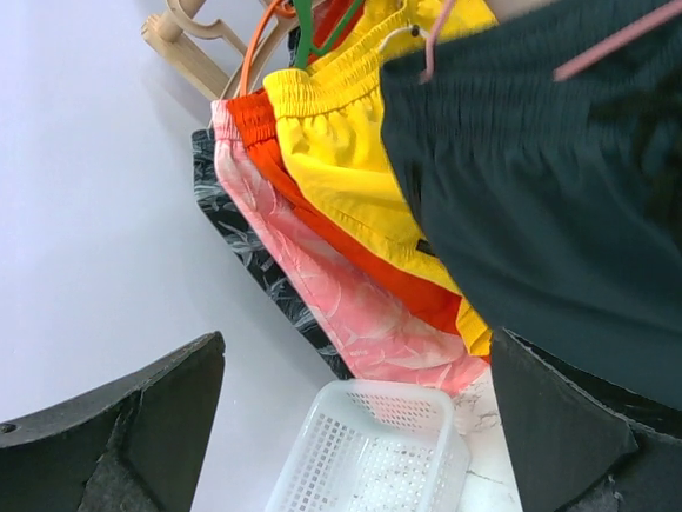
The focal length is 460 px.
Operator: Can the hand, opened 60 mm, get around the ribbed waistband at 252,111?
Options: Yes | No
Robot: Yes
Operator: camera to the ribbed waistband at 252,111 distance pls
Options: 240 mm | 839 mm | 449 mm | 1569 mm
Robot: 449 mm
